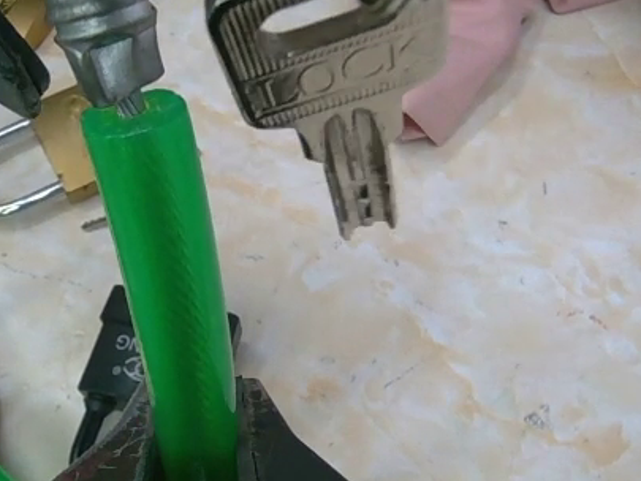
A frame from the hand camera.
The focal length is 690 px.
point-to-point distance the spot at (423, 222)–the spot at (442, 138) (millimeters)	48
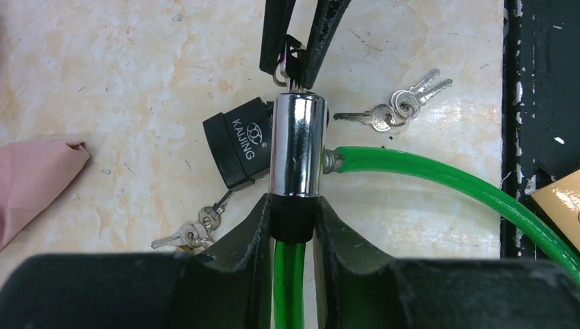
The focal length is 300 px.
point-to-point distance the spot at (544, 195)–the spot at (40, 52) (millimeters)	455
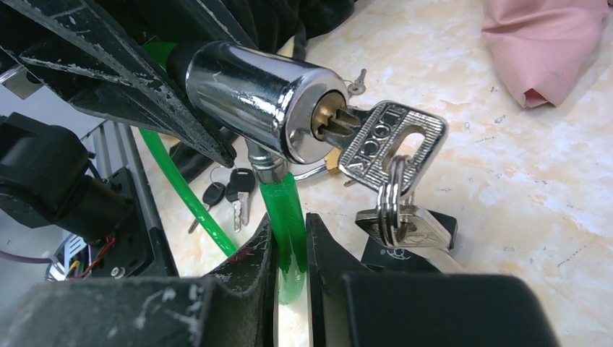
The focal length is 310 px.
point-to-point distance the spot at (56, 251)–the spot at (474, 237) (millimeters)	491
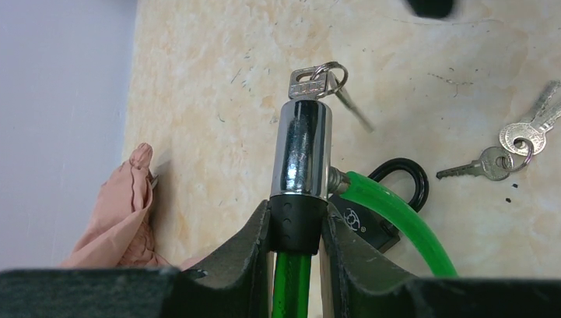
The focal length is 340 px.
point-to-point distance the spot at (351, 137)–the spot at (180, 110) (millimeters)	322
